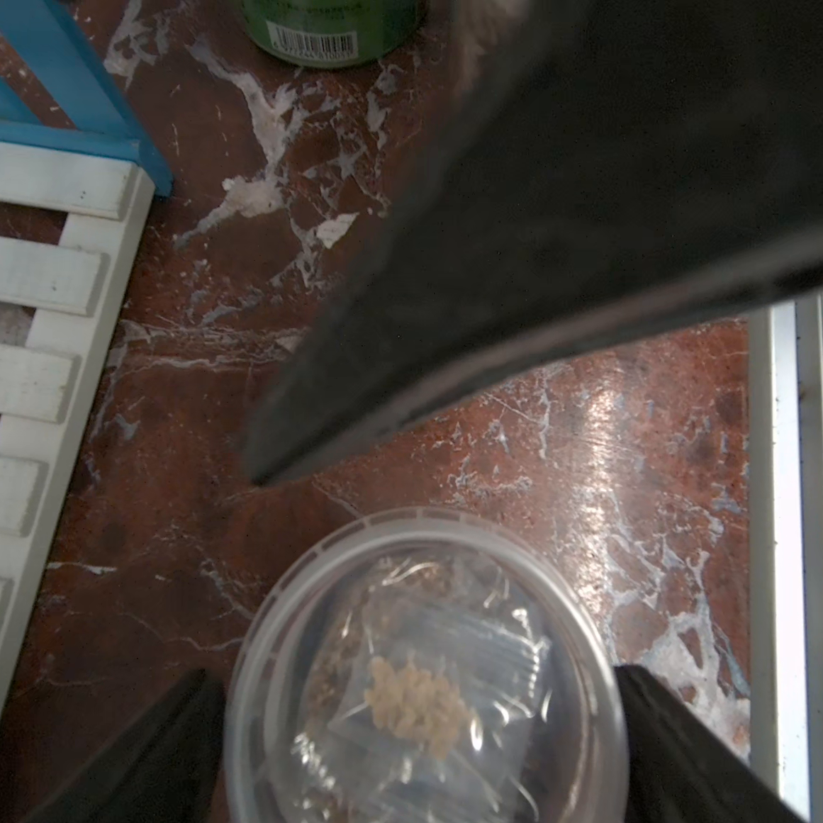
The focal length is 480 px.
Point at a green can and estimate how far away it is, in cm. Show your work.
Pixel: (318, 32)
Endpoints: (248, 33), (411, 33)
Span in the image = 411 - 248 = 163 px
Actual span ≈ 6.2 cm
Depth = focal length · actual span / span in the image = 480 · 6.2 / 163 = 18.3 cm
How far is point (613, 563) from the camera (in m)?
0.148
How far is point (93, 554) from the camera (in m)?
0.147
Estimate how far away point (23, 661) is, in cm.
14.0
